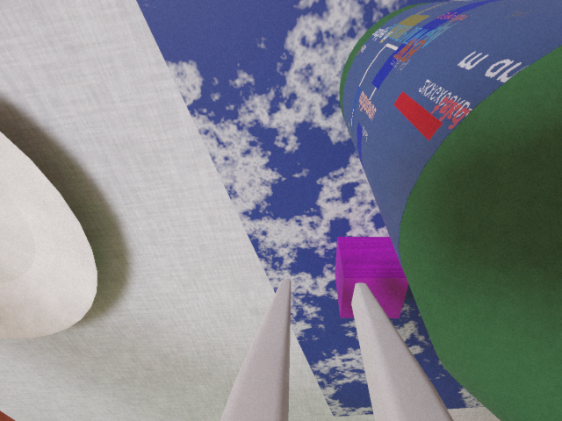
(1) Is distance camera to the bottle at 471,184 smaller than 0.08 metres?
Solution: Yes.
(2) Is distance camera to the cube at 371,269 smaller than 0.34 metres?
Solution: Yes.
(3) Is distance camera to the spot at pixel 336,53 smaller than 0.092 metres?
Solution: No.
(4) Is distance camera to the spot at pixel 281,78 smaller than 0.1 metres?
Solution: No.
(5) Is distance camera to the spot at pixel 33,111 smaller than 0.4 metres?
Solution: Yes.
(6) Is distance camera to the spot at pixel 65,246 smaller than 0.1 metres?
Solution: No.
